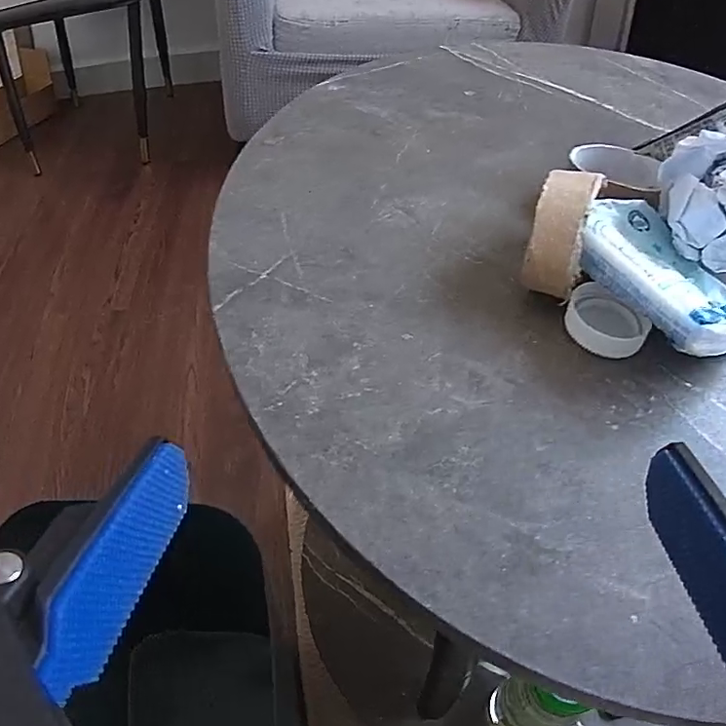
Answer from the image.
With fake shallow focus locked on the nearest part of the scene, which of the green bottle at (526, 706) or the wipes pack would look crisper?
The wipes pack.
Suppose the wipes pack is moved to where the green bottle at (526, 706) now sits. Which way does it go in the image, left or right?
Left.
